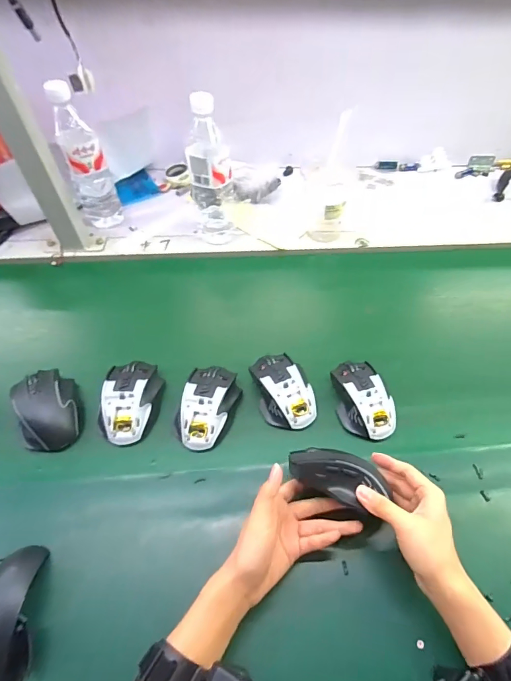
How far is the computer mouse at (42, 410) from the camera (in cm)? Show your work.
Opposite edges: (46, 370), (46, 452)
True span ≈ 10.5 cm
Span in the image = 452 - 370 = 82 px
Focal length ≈ 400 px
Distance from the camera = focal length * true span / span in the image = 400 * 10.5 / 82 = 51.2 cm
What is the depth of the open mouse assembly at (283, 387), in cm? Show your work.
Opposite edges: (274, 354), (295, 430)
True span ≈ 10.6 cm
Span in the image = sqrt((295 - 274)^2 + (430 - 354)^2) = 79 px
Distance from the camera = focal length * true span / span in the image = 400 * 10.6 / 79 = 53.7 cm
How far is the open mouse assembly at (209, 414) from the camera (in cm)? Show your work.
Opposite edges: (223, 368), (185, 447)
True span ≈ 11.6 cm
Span in the image = sqrt((223 - 185)^2 + (447 - 368)^2) = 88 px
Distance from the camera = focal length * true span / span in the image = 400 * 11.6 / 88 = 52.7 cm
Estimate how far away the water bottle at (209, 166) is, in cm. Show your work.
Opposite edges: (198, 90), (221, 244)
True span ≈ 25.9 cm
Span in the image = sqrt((221 - 198)^2 + (244 - 90)^2) = 156 px
Distance from the camera = focal length * true span / span in the image = 400 * 25.9 / 156 = 66.4 cm
